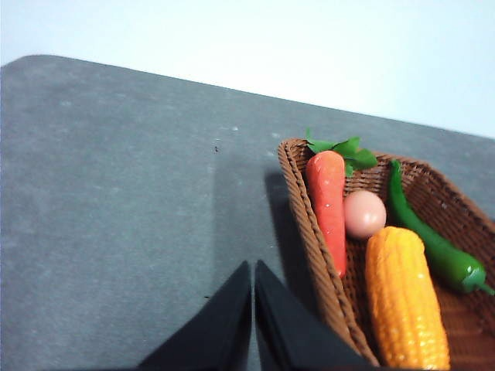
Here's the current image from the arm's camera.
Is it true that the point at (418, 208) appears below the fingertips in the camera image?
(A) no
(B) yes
A
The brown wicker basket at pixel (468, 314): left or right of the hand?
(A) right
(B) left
A
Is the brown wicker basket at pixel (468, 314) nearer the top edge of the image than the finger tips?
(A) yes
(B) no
B
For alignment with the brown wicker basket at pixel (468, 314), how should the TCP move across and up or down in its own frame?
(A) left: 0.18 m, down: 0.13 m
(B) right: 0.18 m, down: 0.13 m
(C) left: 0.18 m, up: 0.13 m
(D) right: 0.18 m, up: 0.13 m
B
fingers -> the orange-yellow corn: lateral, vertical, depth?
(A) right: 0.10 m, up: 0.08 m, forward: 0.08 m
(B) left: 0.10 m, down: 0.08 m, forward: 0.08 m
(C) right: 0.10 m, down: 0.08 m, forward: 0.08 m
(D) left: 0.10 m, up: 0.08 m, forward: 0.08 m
C
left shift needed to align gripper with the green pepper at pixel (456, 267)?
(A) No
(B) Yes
A
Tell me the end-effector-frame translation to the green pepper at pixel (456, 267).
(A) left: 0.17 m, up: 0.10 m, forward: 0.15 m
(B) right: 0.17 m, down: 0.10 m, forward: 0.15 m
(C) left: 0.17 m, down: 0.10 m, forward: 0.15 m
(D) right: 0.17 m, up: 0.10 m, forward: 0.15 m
B
